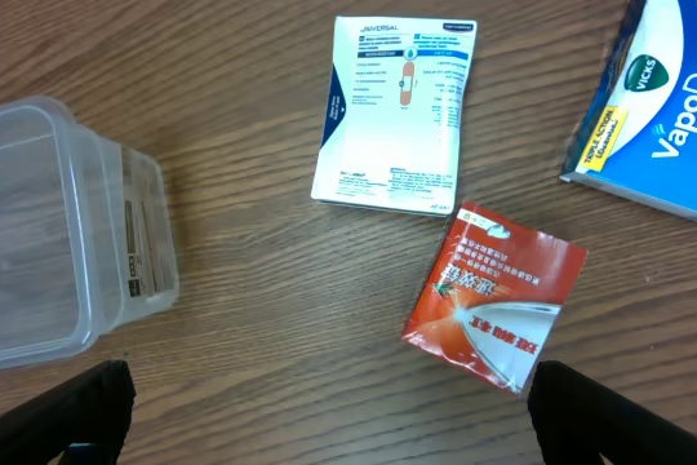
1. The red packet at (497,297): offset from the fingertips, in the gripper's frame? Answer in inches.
The gripper should go 3.7in right, 2.3in down and 4.8in forward.
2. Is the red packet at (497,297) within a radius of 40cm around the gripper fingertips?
yes
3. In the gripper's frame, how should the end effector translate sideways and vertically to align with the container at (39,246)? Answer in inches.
The sideways and vertical offset from the gripper's axis to the container at (39,246) is 9.0in left and 3.0in down.
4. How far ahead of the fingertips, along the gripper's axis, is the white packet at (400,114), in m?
0.169m more.
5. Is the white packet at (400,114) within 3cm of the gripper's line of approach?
no
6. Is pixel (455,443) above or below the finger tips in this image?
In the image, pixel (455,443) is below the finger tips.
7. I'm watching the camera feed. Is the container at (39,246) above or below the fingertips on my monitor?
The container at (39,246) appears above the fingertips in the image.
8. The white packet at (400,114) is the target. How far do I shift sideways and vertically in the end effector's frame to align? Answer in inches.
Move the gripper 1.6in right and 1.3in up.
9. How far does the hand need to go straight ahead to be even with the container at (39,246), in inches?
Estimated 8.7in.
